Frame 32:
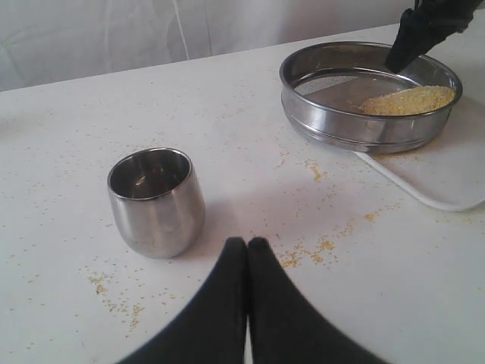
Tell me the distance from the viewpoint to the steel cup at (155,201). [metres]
The distance between the lens and the steel cup at (155,201) is 0.263 m.
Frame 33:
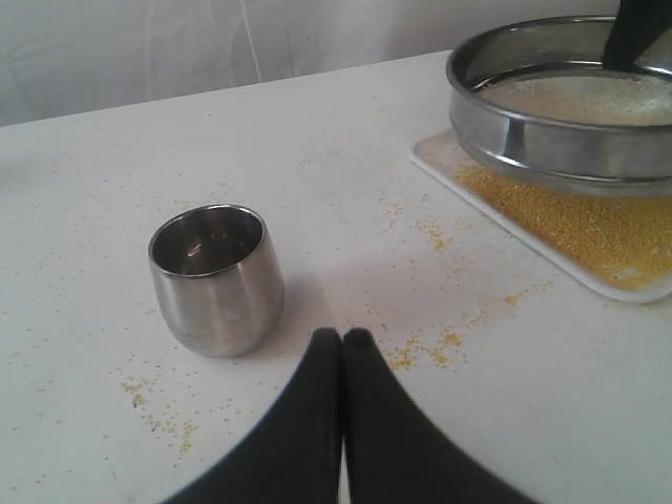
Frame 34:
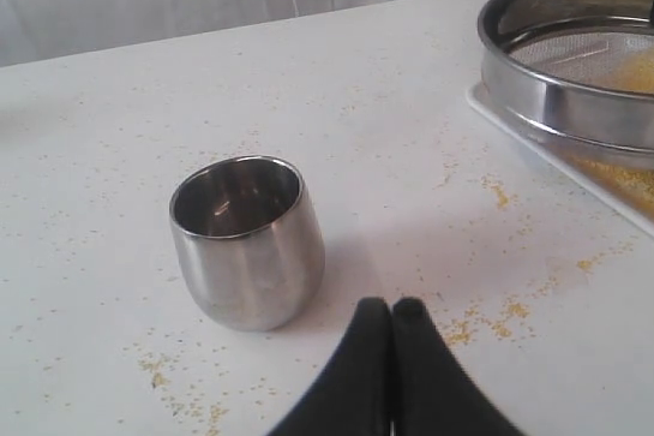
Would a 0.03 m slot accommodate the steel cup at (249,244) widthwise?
No.
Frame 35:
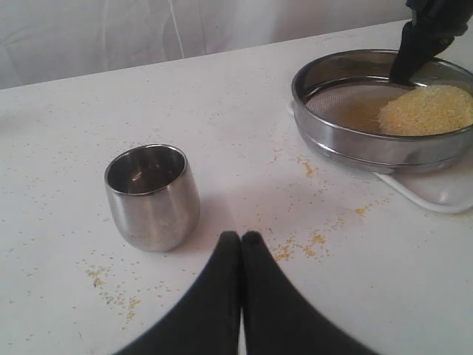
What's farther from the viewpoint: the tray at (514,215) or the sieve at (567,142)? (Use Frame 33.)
Ranking the tray at (514,215) and the sieve at (567,142) by depth, the farther comes out as the tray.
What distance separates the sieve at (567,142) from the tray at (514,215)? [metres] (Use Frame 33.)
The 3D distance between the sieve at (567,142) and the tray at (514,215) comes to 0.105 m.
